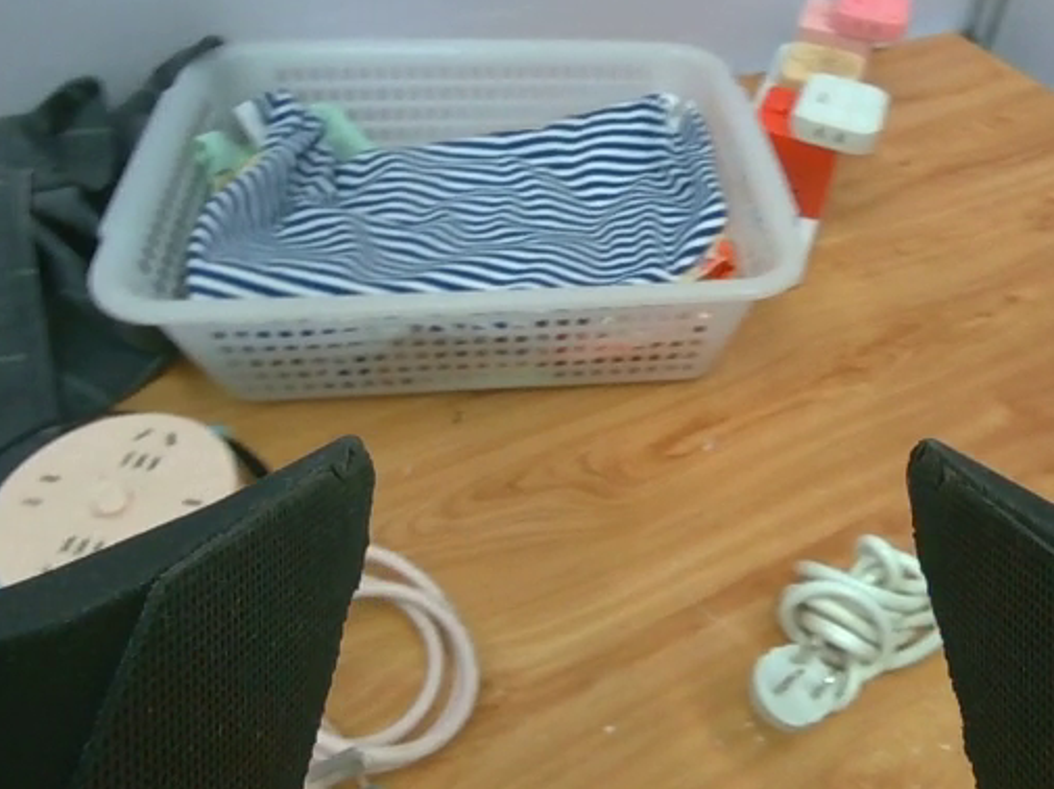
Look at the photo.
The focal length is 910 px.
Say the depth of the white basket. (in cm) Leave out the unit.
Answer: 45.9
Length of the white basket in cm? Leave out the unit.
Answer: 35.2
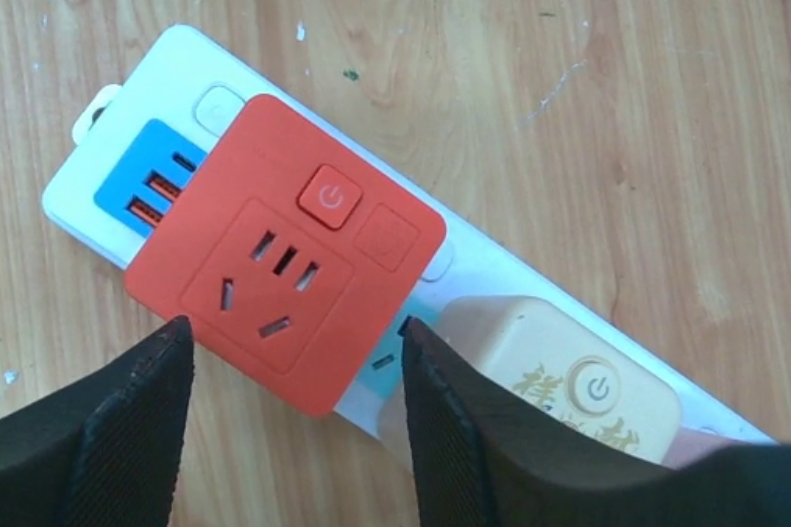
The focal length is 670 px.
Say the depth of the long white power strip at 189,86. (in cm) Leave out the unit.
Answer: 21.9
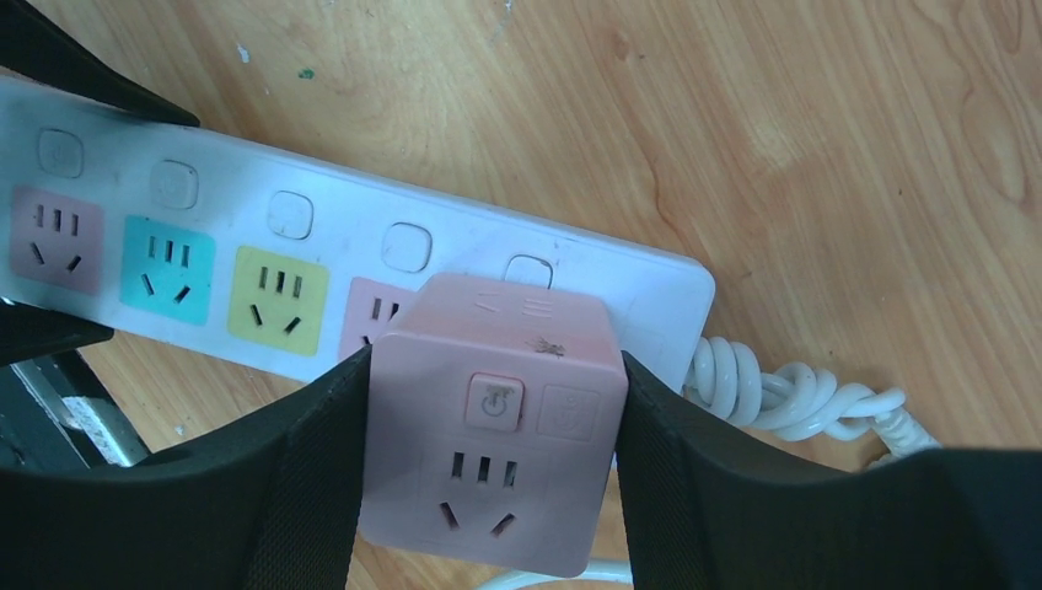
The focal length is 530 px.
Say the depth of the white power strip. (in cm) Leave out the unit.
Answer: 18.0
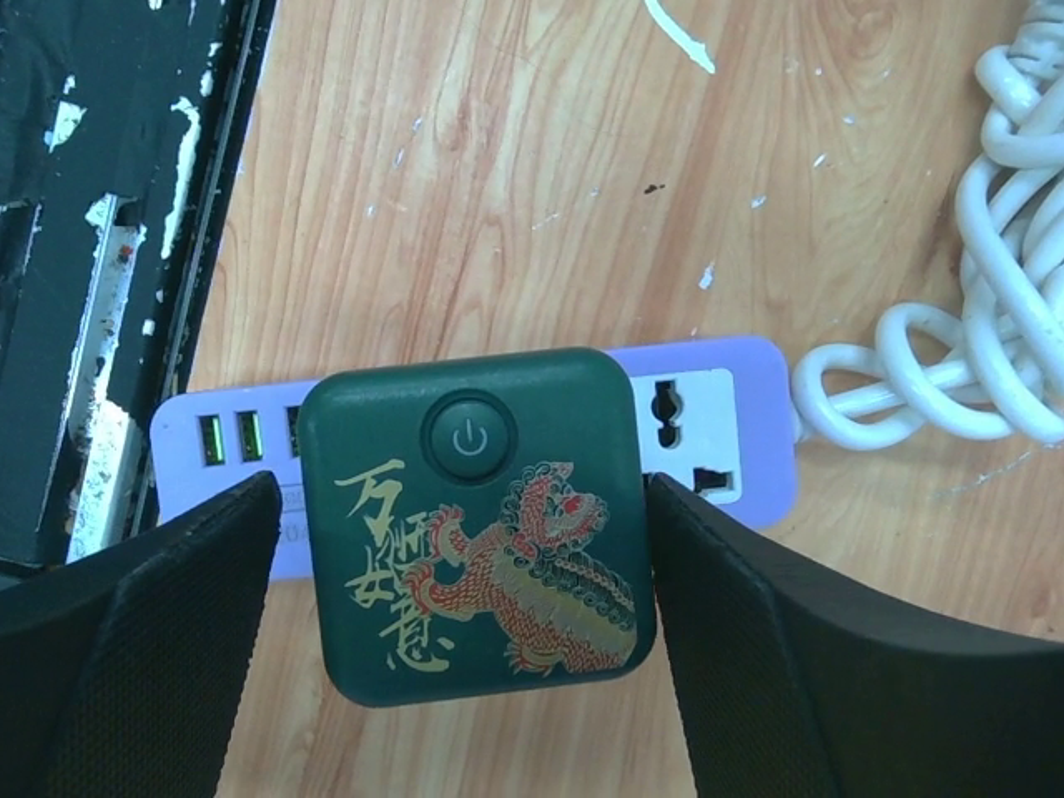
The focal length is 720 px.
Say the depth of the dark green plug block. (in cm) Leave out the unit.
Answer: 11.4
